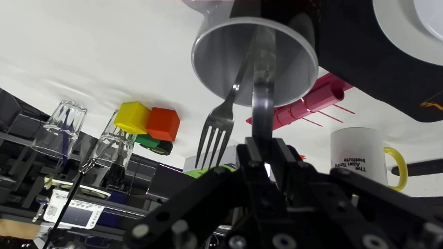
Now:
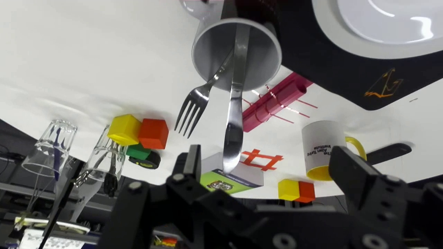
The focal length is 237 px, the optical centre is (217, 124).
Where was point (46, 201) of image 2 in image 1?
[75, 161]
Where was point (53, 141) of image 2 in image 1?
[62, 123]
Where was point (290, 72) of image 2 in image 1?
[326, 72]
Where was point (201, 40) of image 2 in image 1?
[204, 42]
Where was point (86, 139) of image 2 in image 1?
[97, 120]
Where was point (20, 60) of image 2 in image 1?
[16, 39]
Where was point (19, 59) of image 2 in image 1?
[16, 38]
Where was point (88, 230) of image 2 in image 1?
[109, 195]
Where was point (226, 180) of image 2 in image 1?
hidden
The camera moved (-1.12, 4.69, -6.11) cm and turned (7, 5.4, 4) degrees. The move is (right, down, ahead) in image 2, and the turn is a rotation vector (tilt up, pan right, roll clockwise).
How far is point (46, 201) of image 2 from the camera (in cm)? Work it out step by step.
In image 1: (75, 161)
Lens distortion: small
With the camera's turn undone = (75, 161) rotated by (-7, -5.4, -4) degrees = (42, 207)
Disparity in y = 207 - 201 = 6 px, too small to triangulate
Depth by eye ≈ 303.9 cm
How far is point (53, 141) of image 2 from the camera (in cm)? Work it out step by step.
In image 1: (62, 123)
Lens distortion: small
With the camera's turn undone = (62, 123) rotated by (-7, -5.4, -4) degrees = (27, 166)
Disparity in x = 27 - 53 = -26 px
Pixels from centre = 27 - 217 = -190 px
Depth = (focal length × move right - pixels from centre × move ahead) / disparity = (237 × (-1.12) - (-190) × (-6.11)) / (-26) = (-265.44 - 1160.9) / (-26) = -1426.34 / (-26) = 54.9 cm
